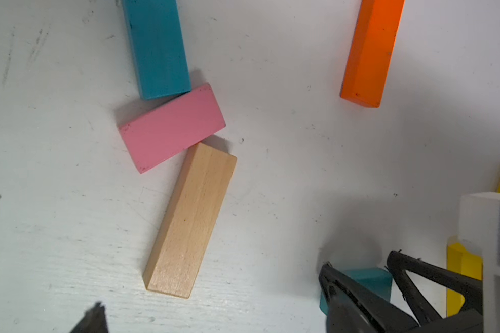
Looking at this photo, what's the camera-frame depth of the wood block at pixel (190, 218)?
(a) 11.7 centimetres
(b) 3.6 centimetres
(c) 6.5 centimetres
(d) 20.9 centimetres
(d) 20.9 centimetres
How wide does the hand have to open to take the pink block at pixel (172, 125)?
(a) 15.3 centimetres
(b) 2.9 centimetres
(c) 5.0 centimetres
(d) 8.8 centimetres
(b) 2.9 centimetres
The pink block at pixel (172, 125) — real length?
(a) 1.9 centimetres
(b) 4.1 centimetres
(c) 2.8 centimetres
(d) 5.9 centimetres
(d) 5.9 centimetres
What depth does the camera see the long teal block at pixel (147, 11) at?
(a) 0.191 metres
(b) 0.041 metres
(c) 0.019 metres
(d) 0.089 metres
(a) 0.191 metres
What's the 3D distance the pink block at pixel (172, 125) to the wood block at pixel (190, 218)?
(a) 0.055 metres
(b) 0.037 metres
(a) 0.055 metres
